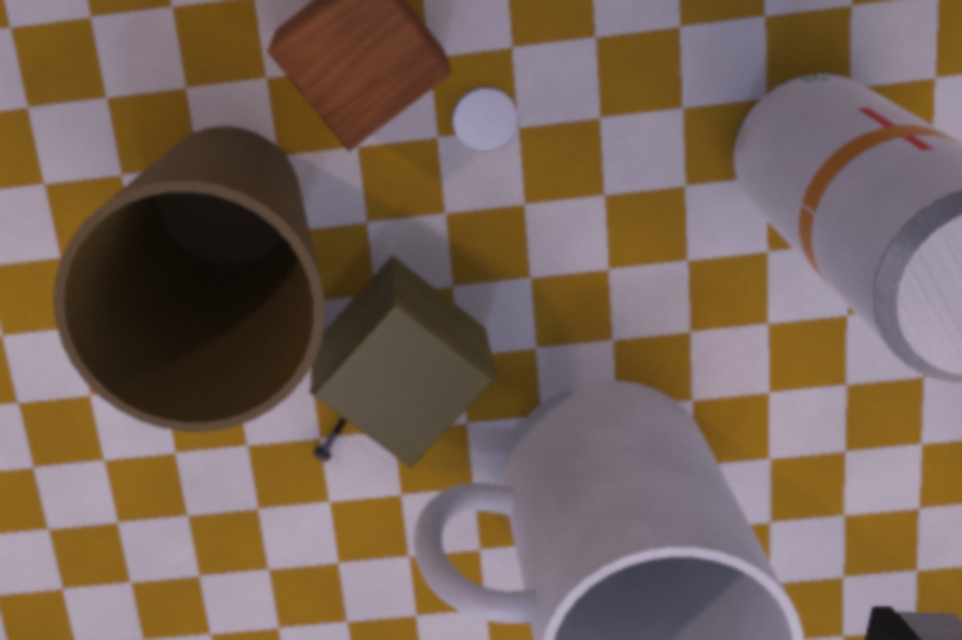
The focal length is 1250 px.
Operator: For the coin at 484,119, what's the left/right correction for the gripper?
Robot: Right: 4.2 centimeters
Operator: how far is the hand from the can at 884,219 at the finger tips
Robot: 22.8 centimeters
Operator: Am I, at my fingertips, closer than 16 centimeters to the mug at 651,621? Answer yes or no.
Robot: No
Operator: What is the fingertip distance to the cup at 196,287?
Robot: 30.2 centimeters
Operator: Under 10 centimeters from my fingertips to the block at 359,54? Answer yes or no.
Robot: No
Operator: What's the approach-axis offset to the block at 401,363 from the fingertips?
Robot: 26.3 centimeters
